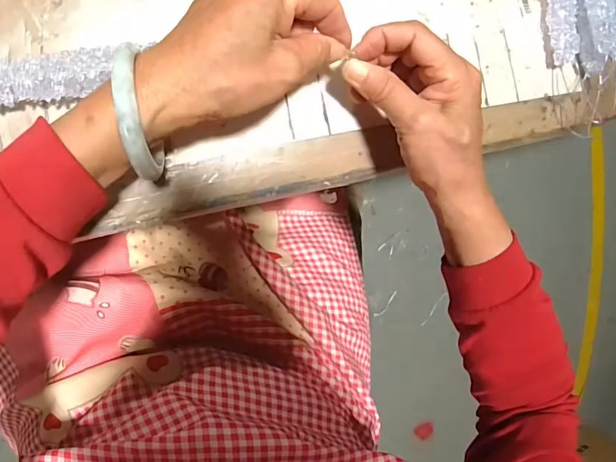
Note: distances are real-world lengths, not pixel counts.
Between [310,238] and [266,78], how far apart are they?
1.165 feet

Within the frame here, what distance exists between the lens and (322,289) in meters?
0.505

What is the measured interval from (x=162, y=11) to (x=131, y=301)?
23.5 centimetres

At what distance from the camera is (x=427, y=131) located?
252 millimetres

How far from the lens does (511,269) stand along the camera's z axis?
29.5 centimetres

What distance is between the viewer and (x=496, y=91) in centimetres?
35.1

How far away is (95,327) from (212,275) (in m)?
0.134

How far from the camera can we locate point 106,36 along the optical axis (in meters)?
0.251

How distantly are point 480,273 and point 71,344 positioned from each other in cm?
34.3

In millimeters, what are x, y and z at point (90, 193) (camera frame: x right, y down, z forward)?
(-102, -16, 194)

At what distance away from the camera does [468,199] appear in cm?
27.5

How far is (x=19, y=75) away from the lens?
212mm

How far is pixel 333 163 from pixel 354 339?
236 millimetres

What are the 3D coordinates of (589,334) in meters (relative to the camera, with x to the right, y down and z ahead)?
(1.065, 0.413, 1.419)

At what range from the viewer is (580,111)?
0.390 metres

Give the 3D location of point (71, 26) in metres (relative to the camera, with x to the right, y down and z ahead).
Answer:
(-0.153, -0.132, 0.242)

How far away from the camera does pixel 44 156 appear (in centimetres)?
17.5
